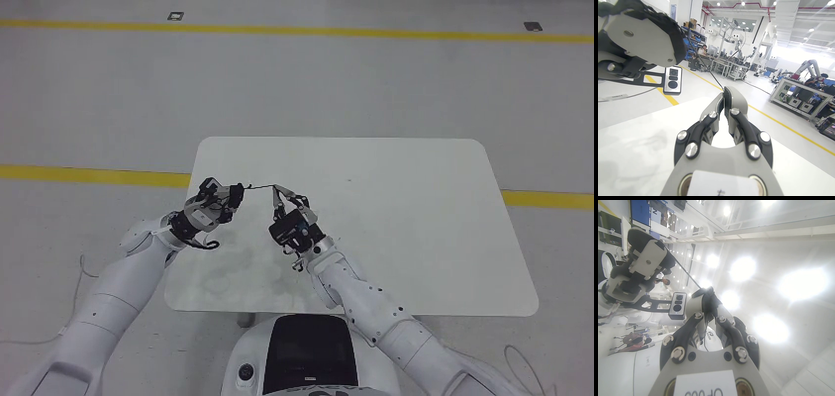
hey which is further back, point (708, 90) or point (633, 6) Point (708, 90)
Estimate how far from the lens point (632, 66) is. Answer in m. Approx. 0.1 meters
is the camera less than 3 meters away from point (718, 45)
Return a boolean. False
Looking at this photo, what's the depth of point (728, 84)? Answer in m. Approx. 3.4 meters
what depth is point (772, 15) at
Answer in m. Approx. 4.6 meters
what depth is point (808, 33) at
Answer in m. Approx. 4.7 meters
